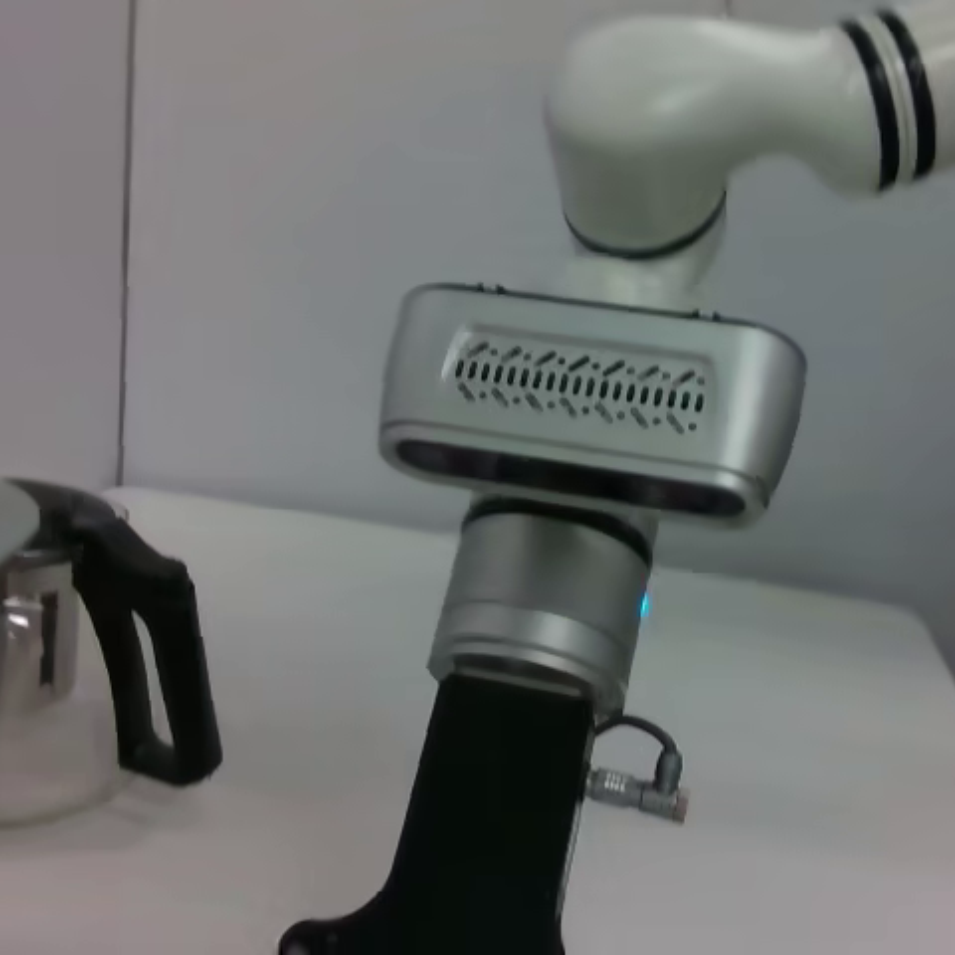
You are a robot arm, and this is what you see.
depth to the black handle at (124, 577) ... 456mm
